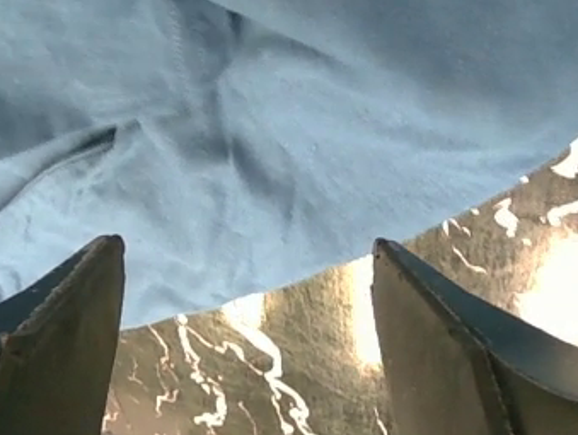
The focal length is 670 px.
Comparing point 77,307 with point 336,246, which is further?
point 336,246

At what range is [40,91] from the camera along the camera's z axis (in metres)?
0.17

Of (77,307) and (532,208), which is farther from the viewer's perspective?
(532,208)

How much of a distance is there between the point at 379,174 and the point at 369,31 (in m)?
0.06

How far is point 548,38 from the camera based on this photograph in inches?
5.91

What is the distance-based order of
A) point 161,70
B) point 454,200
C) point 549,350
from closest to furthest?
point 549,350, point 161,70, point 454,200

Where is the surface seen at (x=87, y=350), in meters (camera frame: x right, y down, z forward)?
(-0.034, 0.023, 0.114)

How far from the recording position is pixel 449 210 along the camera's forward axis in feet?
0.68

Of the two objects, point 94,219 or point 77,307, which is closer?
point 77,307

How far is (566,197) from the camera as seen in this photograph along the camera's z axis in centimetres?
19.0

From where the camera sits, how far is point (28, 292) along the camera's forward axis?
10.7 cm

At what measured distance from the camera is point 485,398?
7.8cm

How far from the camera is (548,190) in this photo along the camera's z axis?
0.19 m

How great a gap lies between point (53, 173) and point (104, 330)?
17.3cm

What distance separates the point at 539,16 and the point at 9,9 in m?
0.12

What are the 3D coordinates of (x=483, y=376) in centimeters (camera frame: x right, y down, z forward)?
(2.2, 1.8, 7.9)

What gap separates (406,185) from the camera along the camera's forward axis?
20.7 cm

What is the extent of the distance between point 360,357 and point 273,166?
0.10 metres

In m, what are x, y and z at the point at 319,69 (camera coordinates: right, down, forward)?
(0.008, -0.041, 0.184)

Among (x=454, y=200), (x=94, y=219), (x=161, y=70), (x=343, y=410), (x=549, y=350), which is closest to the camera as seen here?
(x=549, y=350)

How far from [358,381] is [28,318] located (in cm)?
22.0

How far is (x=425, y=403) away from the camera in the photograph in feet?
0.34
